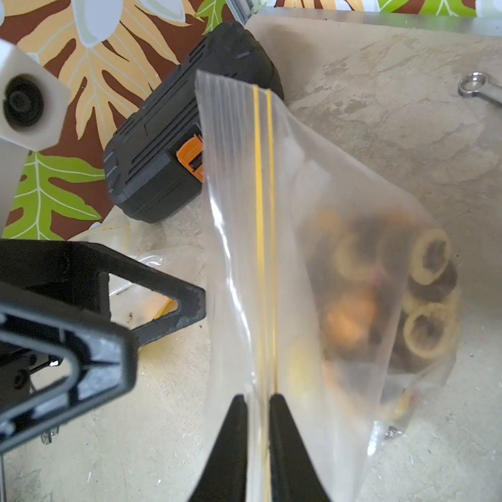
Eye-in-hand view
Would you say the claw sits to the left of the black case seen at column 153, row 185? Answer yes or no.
no
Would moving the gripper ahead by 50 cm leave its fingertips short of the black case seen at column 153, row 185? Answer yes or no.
no
